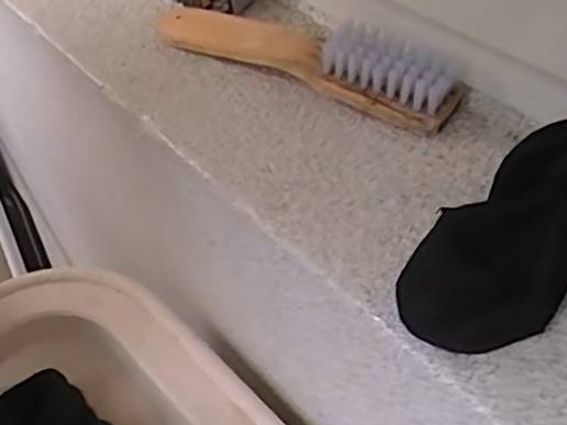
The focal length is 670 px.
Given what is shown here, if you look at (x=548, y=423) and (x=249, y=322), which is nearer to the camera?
(x=548, y=423)

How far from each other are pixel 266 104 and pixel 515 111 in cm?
13.5

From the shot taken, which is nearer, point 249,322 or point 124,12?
point 249,322

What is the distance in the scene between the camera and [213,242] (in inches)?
16.18

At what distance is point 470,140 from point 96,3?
29.0 centimetres

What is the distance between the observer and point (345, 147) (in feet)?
1.225

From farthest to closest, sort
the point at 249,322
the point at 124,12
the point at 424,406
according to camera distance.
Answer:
the point at 124,12, the point at 249,322, the point at 424,406

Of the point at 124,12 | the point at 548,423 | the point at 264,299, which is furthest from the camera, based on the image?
the point at 124,12

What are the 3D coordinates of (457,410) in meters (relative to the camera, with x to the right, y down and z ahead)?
(0.070, 0.081, 0.283)

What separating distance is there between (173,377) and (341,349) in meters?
0.136

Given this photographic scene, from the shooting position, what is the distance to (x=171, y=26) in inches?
17.73

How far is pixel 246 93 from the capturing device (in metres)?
0.408

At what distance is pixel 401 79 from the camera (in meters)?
0.367

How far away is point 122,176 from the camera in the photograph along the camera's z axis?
0.485 m

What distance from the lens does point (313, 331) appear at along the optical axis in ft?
1.170

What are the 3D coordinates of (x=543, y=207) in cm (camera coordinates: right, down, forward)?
(10.4, -0.2, 28.7)

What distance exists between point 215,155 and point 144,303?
0.146 metres

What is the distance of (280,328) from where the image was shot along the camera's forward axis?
394mm

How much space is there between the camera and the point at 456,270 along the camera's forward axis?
28.1 centimetres

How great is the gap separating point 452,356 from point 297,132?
0.514 ft

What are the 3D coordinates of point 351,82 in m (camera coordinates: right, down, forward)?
(0.037, -0.072, 0.383)

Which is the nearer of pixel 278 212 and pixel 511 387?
pixel 511 387

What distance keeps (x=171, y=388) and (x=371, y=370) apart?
5.99 inches
